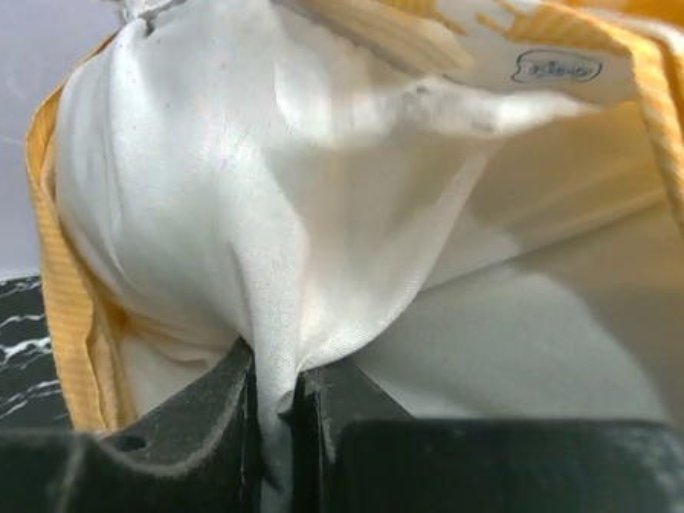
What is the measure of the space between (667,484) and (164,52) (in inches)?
5.84

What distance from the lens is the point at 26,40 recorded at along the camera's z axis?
0.53m

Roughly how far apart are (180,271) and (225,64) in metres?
0.05

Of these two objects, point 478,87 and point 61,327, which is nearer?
point 478,87

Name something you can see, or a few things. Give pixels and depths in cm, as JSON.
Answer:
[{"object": "pillow", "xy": [243, 164], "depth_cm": 12.8}]

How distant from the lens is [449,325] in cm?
13.2

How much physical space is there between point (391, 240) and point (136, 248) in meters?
0.06

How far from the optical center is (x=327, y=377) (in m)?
0.10

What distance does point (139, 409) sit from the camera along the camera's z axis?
14.9 cm

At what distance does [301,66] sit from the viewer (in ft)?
0.44

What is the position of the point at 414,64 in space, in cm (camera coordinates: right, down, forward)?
(1.5, -4.1, 12.8)

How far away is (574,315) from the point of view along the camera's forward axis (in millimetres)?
127

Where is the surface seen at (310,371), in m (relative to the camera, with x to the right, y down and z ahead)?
(-0.006, 0.020, 0.105)

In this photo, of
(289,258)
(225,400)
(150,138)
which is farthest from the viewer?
(150,138)

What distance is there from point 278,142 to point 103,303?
66 mm

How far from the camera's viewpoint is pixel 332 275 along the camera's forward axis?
0.393ft

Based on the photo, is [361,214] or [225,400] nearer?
[225,400]

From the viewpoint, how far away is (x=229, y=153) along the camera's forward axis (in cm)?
13.0
